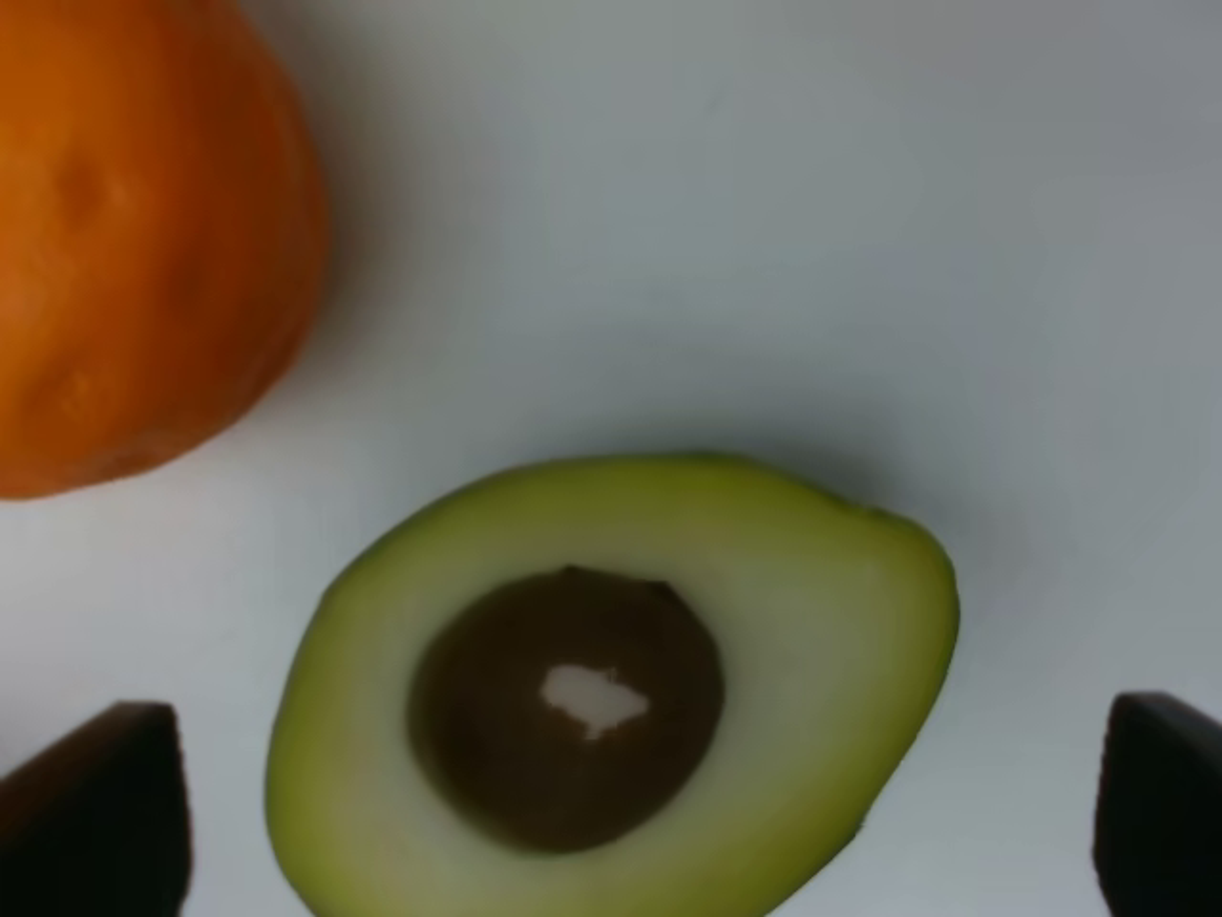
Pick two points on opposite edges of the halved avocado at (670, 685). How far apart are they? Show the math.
Physical size ≈ 8.4 cm
Edges: (287, 685), (940, 685)
Apparent size = 940 - 287 = 653 px
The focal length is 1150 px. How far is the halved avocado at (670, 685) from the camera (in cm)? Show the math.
Depth = focal length * physical size / apparent size = 1150 * 8.4 / 653 = 14.8 cm
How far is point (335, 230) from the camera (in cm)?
16.9
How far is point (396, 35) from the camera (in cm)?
16.4
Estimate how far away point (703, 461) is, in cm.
15.3
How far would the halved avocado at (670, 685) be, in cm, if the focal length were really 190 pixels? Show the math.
Depth = focal length * physical size / apparent size = 190 * 8.4 / 653 = 2.4 cm
